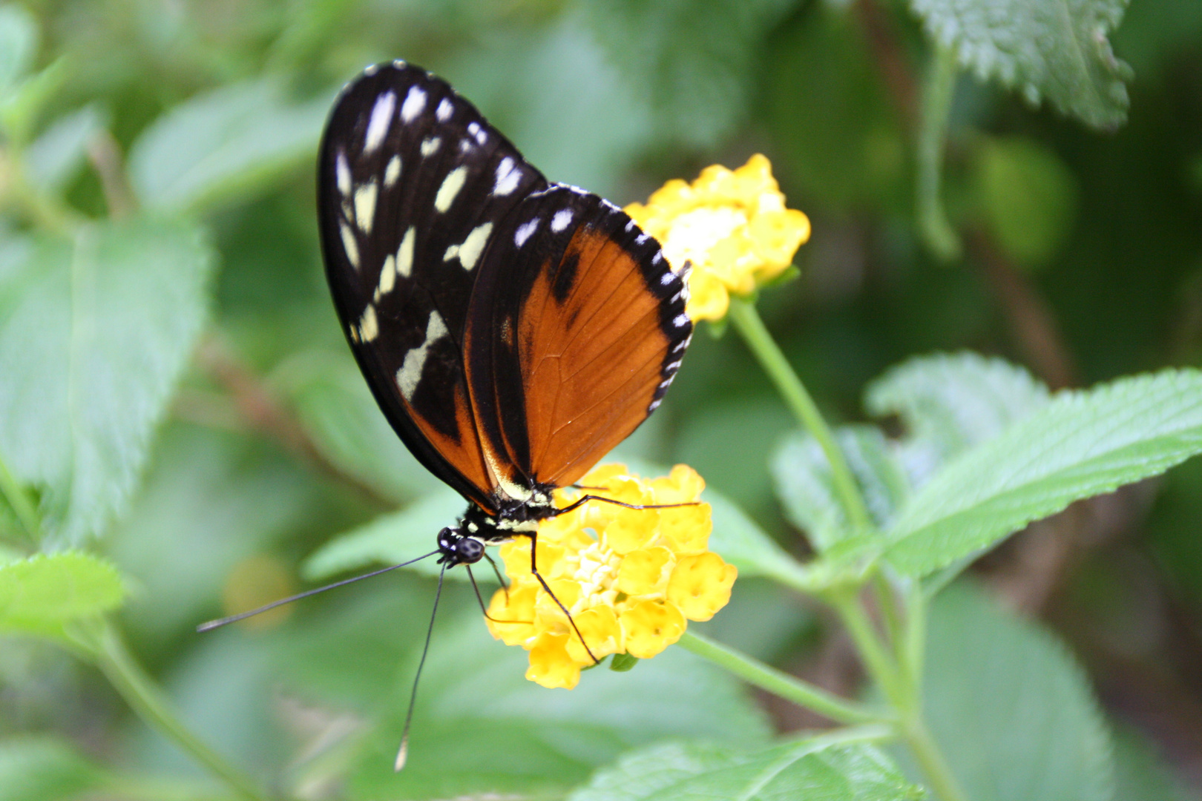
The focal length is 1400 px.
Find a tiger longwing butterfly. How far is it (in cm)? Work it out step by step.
Location: (486, 306)
Edges: (375, 66), (587, 647)
Size in pixels = sqrt((587 - 375)**2 + (647 - 66)**2) = 618 px
Real size ~ 6.1 cm
Depth = focal length * real size / size in pixels = 1400 * 6.1 / 618 = 13.8 cm
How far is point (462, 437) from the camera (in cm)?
14.1
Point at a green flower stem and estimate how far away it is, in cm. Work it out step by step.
Location: (798, 406)
Edges: (736, 298), (870, 526)
Size in pixels = sqrt((870 - 736)**2 + (526 - 298)**2) = 264 px
Real size ~ 2.6 cm
Depth = focal length * real size / size in pixels = 1400 * 2.6 / 264 = 13.8 cm
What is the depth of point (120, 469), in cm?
16.0
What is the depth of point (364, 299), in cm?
13.3
